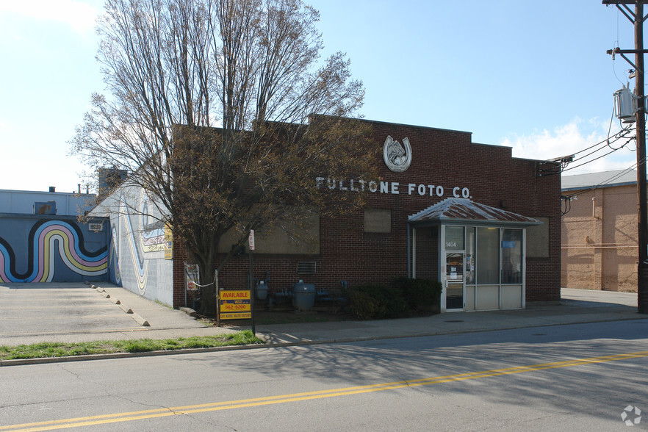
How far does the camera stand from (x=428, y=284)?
60.8ft

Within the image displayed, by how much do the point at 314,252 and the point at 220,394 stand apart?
11.5 m

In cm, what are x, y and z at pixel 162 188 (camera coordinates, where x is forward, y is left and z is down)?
(1575, 474, -81)

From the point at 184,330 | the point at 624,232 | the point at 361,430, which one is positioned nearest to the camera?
the point at 361,430

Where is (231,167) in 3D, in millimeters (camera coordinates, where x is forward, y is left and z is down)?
(15156, 2594, -1354)

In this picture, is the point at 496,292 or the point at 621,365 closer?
the point at 621,365

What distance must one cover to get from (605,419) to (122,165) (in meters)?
12.8

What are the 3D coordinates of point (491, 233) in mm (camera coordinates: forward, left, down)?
(20141, -6275, 645)

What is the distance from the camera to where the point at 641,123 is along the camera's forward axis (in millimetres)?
19703

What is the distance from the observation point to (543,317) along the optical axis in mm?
17875

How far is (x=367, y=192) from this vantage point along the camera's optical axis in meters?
18.0

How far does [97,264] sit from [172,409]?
97.1 ft

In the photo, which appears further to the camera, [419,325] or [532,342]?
[419,325]

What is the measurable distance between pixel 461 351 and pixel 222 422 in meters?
6.55

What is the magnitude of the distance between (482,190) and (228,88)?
11.8 metres

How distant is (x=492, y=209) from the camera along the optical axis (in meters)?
20.8

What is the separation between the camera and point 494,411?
6527mm

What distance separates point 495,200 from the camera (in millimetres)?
22266

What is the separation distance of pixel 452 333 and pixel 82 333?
9515 mm

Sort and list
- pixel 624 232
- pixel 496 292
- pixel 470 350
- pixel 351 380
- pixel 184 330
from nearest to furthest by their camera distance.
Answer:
pixel 351 380
pixel 470 350
pixel 184 330
pixel 496 292
pixel 624 232

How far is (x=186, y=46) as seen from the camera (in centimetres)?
1488

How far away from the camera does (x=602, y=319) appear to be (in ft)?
57.1
